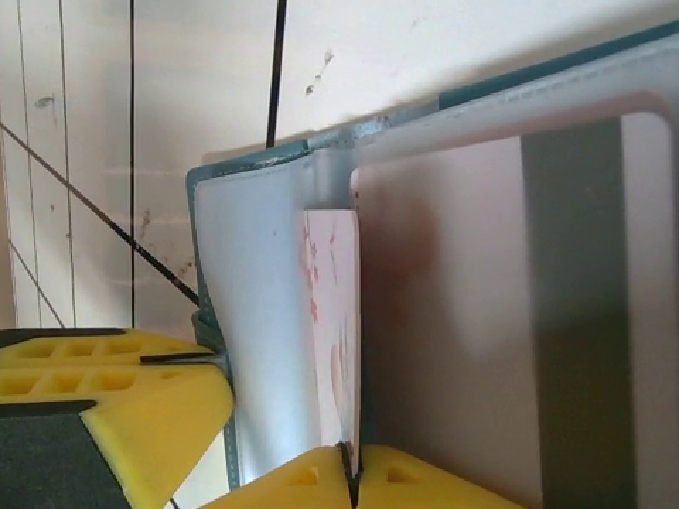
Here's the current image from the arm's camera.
point (651, 325) / point (430, 480) distance (metres): 0.04
measured depth of point (77, 74) (metres): 0.27
distant one of point (218, 40), point (101, 494): point (218, 40)
point (28, 477) depth (from camera) (metres): 0.13
point (33, 378)/point (651, 325) closer to camera: point (651, 325)
point (430, 480) z-depth (metres): 0.08
